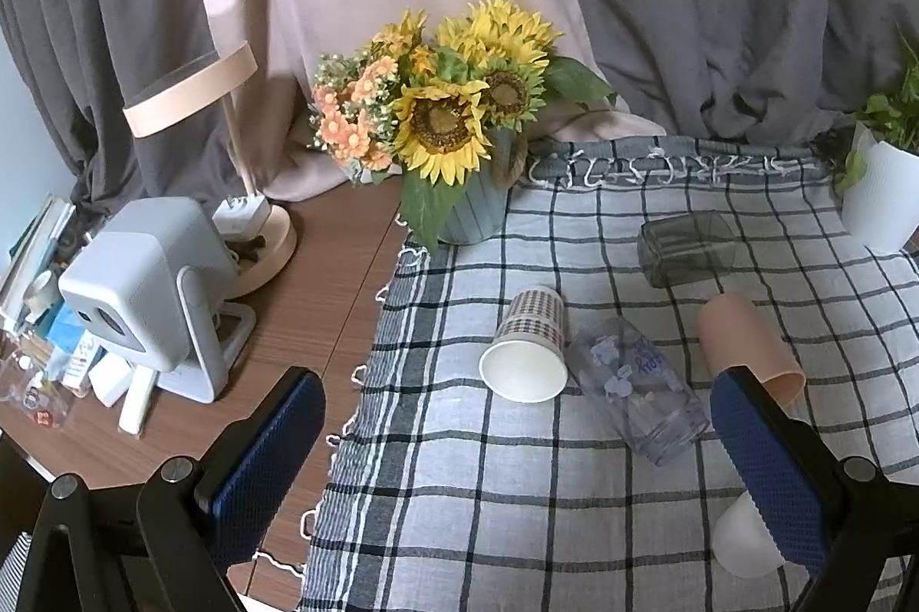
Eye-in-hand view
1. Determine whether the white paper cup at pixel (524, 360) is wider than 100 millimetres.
No.
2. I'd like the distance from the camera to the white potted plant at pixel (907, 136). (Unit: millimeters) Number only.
410
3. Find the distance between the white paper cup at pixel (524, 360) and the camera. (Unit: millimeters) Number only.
373
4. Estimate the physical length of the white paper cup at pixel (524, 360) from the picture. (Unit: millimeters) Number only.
98
